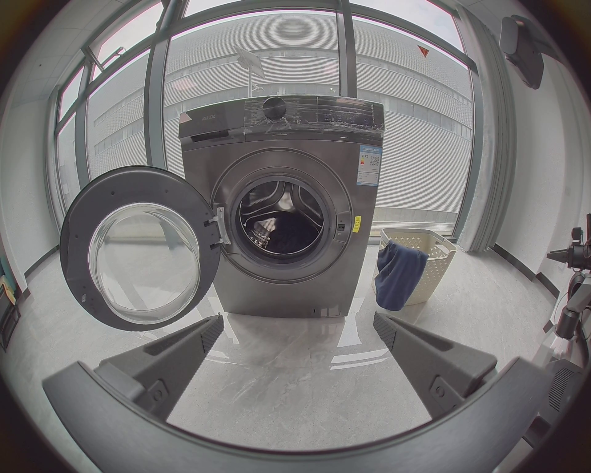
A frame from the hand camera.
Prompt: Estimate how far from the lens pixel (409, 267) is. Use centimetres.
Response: 55.5 centimetres.

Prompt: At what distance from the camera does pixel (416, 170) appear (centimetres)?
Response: 111.1 centimetres.

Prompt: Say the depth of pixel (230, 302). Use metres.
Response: 0.655 metres.

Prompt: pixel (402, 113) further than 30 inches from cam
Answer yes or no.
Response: Yes.

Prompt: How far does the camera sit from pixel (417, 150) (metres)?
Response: 1.034 metres.

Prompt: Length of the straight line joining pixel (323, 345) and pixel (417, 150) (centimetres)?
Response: 155.1 centimetres.

